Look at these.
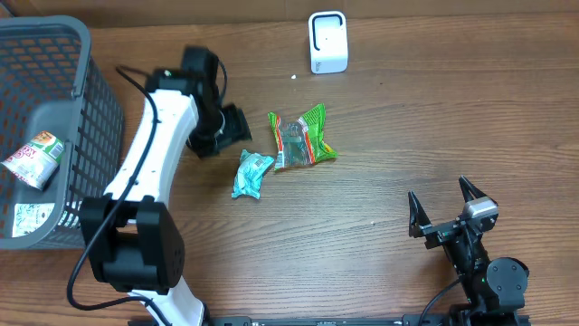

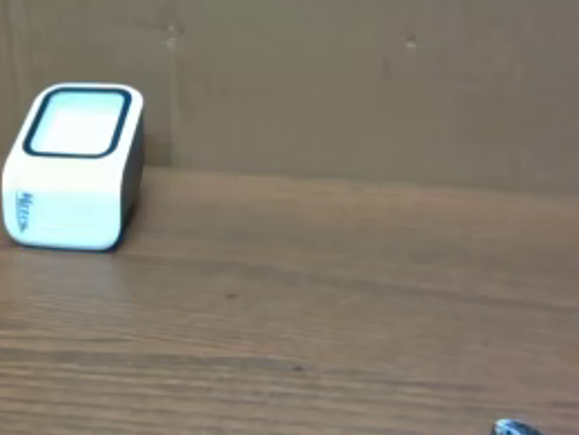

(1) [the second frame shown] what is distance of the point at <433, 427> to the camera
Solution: 38.0 centimeters
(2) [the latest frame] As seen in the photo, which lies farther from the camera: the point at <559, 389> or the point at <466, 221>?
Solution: the point at <466, 221>
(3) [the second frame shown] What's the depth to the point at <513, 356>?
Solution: 43.6 centimeters
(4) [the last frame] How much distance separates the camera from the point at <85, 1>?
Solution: 59.9 centimeters
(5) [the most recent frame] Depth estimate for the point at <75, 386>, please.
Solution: 38.1 centimeters
